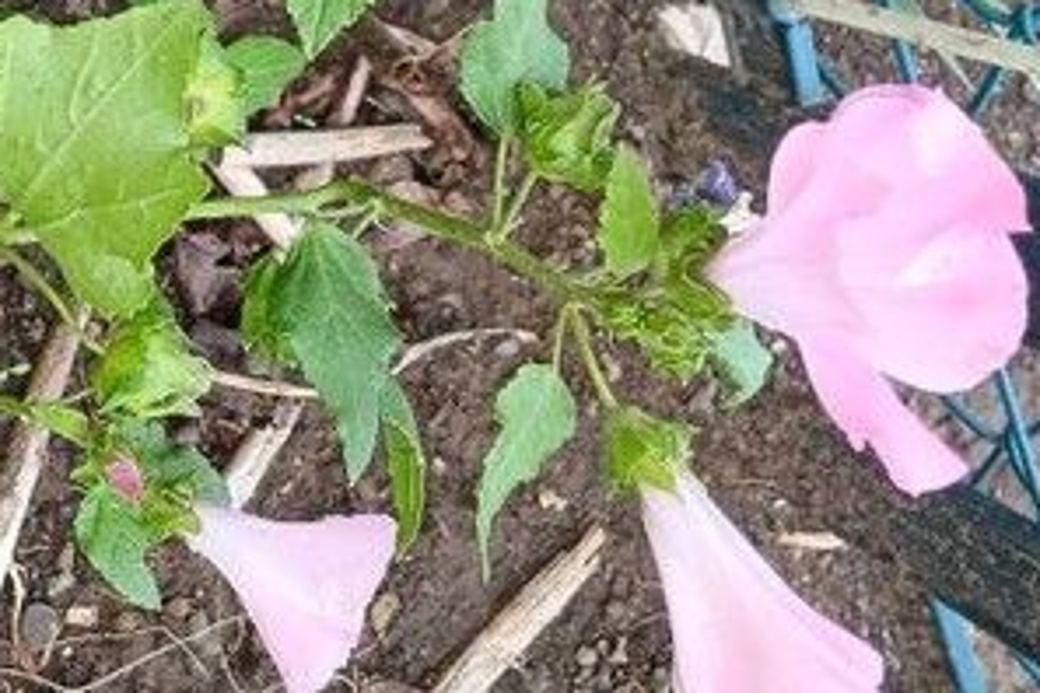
- the pink flower seen at (887,267) span across: 66mm.
- the pink flower seen at (887,267) z-depth: 583mm.
